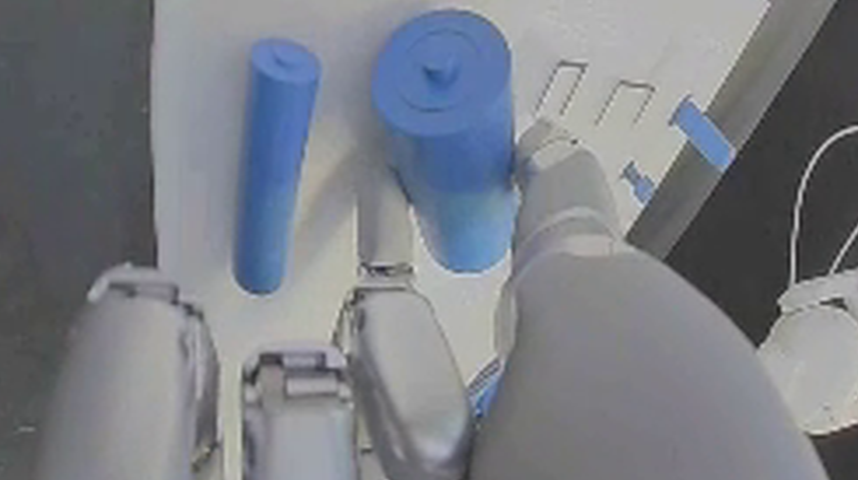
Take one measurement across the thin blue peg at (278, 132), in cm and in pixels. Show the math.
True size ≈ 4.8 cm
Opposite edges: (264, 294), (286, 42)
Size in pixels = √((286 − 264)² + (294 − 42)²) = 253 px
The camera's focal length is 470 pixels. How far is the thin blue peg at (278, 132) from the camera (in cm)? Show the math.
Distance = focal length × true size ÷ size in pixels = 470 × 4.8 ÷ 253 = 8.9 cm
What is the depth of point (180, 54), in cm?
7.2
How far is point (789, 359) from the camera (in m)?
0.336
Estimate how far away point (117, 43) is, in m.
0.065
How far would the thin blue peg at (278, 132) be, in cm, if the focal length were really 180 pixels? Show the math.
Distance = focal length × true size ÷ size in pixels = 180 × 4.8 ÷ 253 = 3.4 cm
